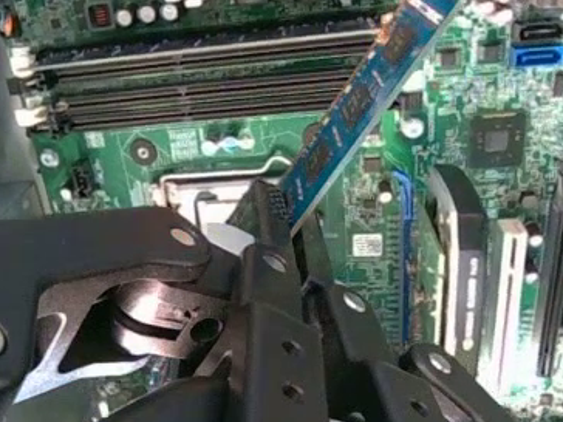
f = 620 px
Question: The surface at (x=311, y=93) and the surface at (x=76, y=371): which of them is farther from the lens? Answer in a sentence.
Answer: Out of the surface at (x=311, y=93) and the surface at (x=76, y=371), the one further from the camera is the surface at (x=311, y=93).

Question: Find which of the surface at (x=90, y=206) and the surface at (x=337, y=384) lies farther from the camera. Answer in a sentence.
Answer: Checking the surface at (x=90, y=206) against the surface at (x=337, y=384), the farther from the camera turns out to be the surface at (x=90, y=206).

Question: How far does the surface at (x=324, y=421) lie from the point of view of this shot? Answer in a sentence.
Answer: The distance from the camera to the surface at (x=324, y=421) is 83 millimetres.

